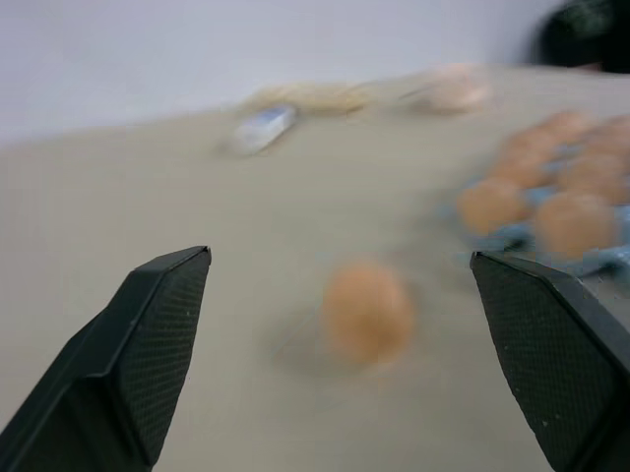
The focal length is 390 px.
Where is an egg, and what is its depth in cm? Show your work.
Pixel: (574, 223)
Endpoints: (538, 238), (613, 208)
Size in the image = sqrt((613 - 538)**2 + (238 - 208)**2) = 81 px
Actual size ~ 4.3 cm
Distance = focal length * actual size / size in the image = 390 * 4.3 / 81 = 20.7 cm
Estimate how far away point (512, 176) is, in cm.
26.2
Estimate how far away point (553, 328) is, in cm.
6.9
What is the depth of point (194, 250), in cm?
9.7
